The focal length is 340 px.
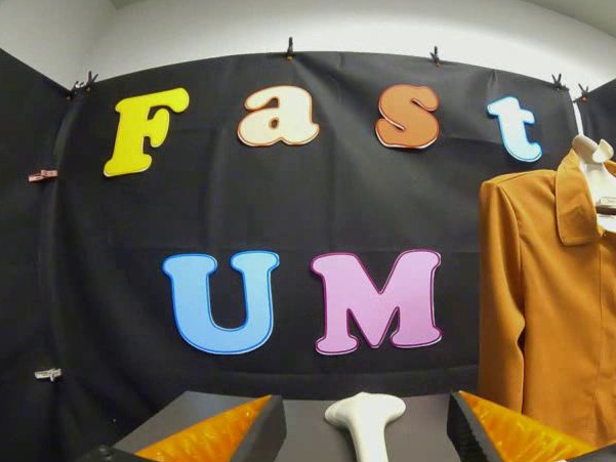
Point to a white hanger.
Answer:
[602,173]

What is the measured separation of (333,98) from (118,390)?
130.0 centimetres

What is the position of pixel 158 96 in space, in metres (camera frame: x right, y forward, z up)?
(-0.539, 1.002, 0.536)

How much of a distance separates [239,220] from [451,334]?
74.1cm

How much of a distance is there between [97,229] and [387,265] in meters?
0.924

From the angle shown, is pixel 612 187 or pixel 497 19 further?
pixel 497 19

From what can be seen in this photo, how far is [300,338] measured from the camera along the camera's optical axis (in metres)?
0.906

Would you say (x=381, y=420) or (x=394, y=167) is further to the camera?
(x=394, y=167)

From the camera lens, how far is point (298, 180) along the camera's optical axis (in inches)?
38.26

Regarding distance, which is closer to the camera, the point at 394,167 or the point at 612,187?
the point at 612,187

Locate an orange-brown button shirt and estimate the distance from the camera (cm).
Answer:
[577, 318], 34.1 cm

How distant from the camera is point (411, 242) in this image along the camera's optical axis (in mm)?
949

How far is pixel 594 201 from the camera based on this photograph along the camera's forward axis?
0.377m

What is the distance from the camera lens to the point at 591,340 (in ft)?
1.079

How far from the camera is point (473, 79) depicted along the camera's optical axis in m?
1.043

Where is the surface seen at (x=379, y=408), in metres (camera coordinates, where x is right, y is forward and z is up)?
(0.093, 0.406, -0.288)

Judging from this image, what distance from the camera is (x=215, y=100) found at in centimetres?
100.1

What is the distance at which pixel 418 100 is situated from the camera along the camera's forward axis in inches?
40.06

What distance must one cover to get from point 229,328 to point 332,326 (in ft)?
0.980
